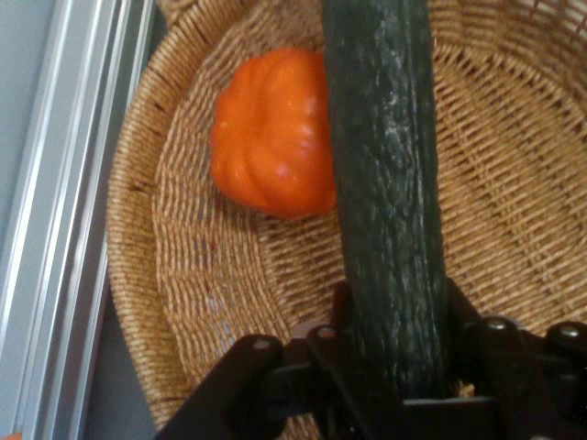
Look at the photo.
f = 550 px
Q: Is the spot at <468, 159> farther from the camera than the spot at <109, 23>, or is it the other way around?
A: The spot at <109, 23> lies farther out.
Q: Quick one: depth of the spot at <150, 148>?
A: 288 millimetres, roughly.
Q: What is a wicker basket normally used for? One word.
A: Storage
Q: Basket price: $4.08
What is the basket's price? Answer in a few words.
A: It costs $4.08
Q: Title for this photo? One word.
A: Harvest
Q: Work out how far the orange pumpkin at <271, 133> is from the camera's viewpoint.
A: Roughly 245 millimetres.
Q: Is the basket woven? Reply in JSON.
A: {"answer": "yes"}
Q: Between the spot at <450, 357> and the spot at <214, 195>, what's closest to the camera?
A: The spot at <450, 357>, I think.
